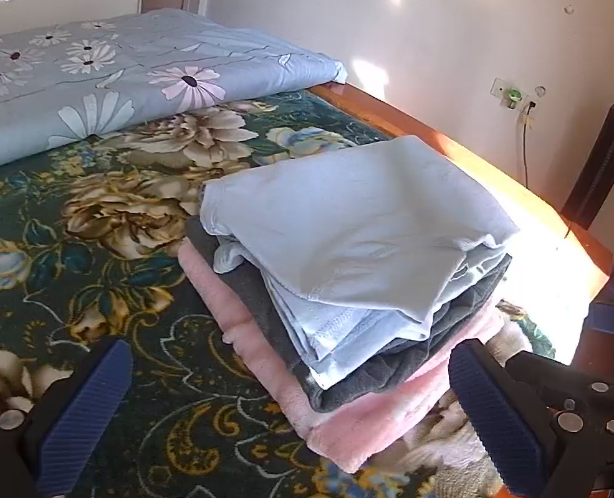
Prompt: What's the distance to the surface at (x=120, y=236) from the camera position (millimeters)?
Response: Looks like 395 mm.

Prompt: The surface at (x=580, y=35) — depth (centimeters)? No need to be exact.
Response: Its depth is about 111 cm.

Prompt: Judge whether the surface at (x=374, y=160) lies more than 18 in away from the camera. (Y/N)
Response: N

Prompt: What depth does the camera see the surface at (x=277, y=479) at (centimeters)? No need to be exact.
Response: I'd estimate 25 cm.

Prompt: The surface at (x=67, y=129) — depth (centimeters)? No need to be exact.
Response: That's 49 cm.

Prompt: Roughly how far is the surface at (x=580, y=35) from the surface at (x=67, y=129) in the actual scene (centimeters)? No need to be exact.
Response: Roughly 180 cm.

